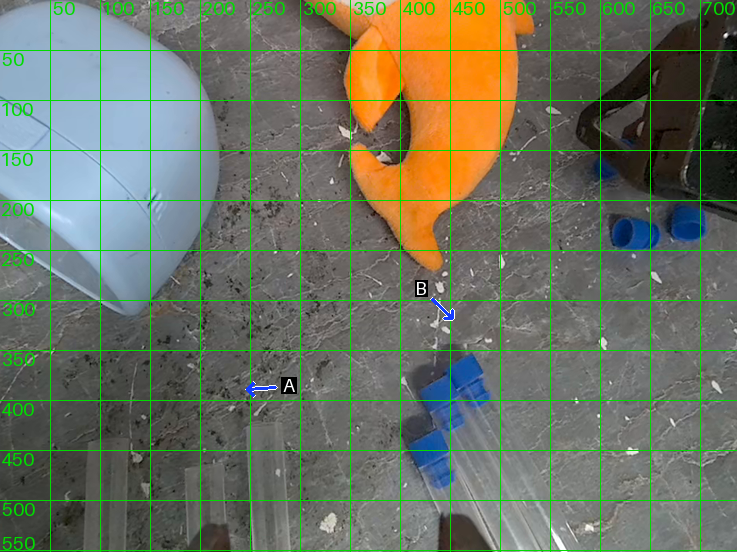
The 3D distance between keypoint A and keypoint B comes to 4.1 inches.
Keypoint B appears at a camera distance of 10.2 inches.
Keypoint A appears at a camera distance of 9.0 inches.
